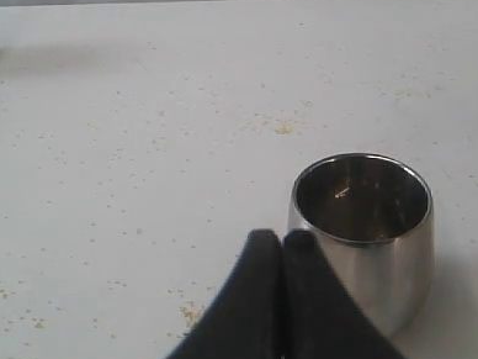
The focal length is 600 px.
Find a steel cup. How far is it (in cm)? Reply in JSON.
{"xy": [364, 249], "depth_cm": 26.9}
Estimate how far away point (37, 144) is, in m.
0.469
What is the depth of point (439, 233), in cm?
36.7
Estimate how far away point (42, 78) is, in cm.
56.7
